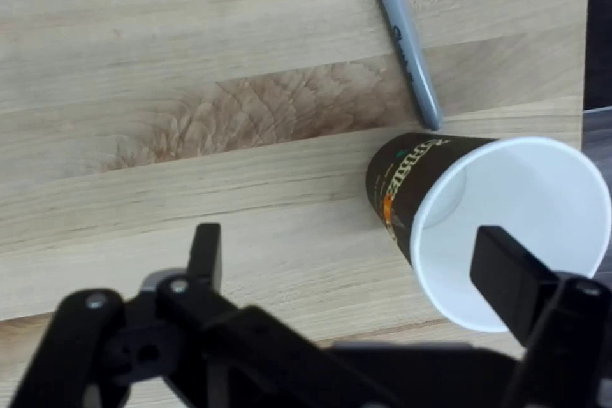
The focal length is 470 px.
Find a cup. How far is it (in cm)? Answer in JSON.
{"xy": [463, 199], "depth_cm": 28.8}
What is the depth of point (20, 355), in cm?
31.3
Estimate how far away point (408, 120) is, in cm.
29.5
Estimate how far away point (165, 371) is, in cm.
11.6
